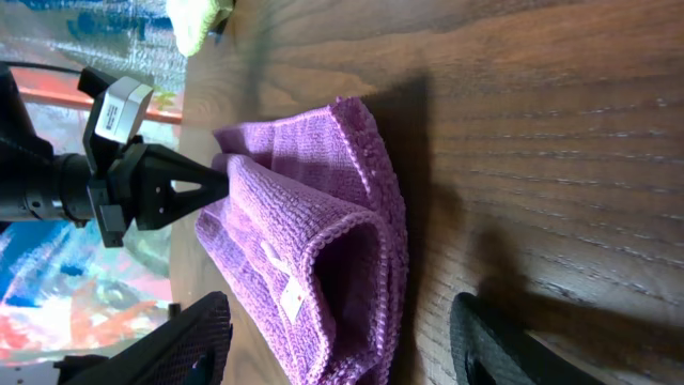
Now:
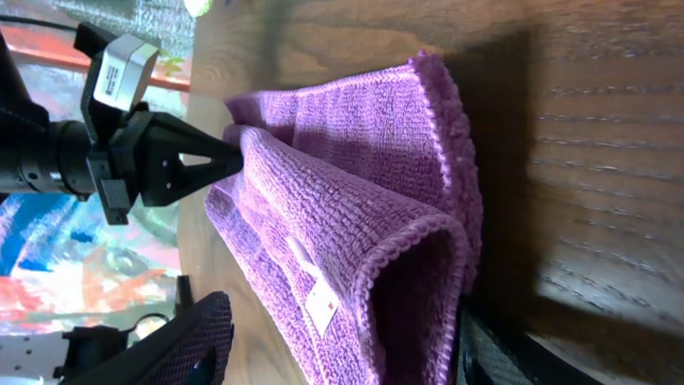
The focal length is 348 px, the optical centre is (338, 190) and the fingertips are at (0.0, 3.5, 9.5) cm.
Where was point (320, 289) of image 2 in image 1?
[291, 285]
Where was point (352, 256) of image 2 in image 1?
[300, 242]
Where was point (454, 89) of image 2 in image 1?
[371, 121]
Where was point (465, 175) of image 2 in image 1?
[382, 183]
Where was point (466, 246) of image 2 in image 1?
[389, 235]
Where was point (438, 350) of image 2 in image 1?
[377, 318]
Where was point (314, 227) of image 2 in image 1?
[278, 227]
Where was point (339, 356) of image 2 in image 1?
[304, 335]
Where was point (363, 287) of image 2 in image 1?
[307, 264]
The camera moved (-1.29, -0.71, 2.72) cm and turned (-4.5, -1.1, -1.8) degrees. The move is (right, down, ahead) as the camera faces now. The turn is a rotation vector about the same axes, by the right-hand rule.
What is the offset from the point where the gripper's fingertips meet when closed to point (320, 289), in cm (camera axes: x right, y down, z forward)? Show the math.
Same point in image 1: (291, 285)
Lens distortion: small
Corrected for the turn = (291, 285) rotated by (4.5, 1.1, 1.8) degrees = (296, 255)
Disparity in y = 255 - 289 = -34 px
Pixels from centre = 255 - 190 = 65 px
Depth = (focal length * move down - pixels from centre * move ahead) / disparity = (348 * (-0.71) - 65 * 2.72) / (-34) = (-247.08 - 176.8) / (-34) = -423.88 / (-34) = 12.5 cm
Right of the camera = (x - centre x) * depth / focal length = (320 - 338) * 12.5 / 348 = -0.6 cm
Down from the camera = (y - centre y) * depth / focal length = (289 - 190) * 12.5 / 348 = 3.6 cm
From the fingertips = (right, down, depth) - fingertips = (-0.6, 3.6, 12.5) - (0.0, 3.5, 9.5) = (-0.6, 0.1, 3.0) cm
Between the fingers? no
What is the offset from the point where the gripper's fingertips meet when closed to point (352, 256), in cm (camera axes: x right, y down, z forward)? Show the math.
Same point in image 1: (300, 242)
Lens distortion: small
Corrected for the turn = (300, 242) rotated by (4.5, 1.1, 1.8) degrees = (306, 213)
Disparity in x = 306 - 352 = -46 px
Pixels from centre = 306 - 338 = -32 px
Depth = (focal length * move right - pixels from centre * move ahead) / disparity = (348 * (-1.29) - (-32) * 2.72) / (-46) = (-448.92 - (-87.04)) / (-46) = -361.88 / (-46) = 7.9 cm
Right of the camera = (x - centre x) * depth / focal length = (352 - 338) * 7.9 / 348 = 0.3 cm
Down from the camera = (y - centre y) * depth / focal length = (256 - 190) * 7.9 / 348 = 1.5 cm
From the fingertips = (right, down, depth) - fingertips = (0.3, 1.5, 7.9) - (0.0, 3.5, 9.5) = (0.3, -2.0, -1.6) cm
Between the fingers? no
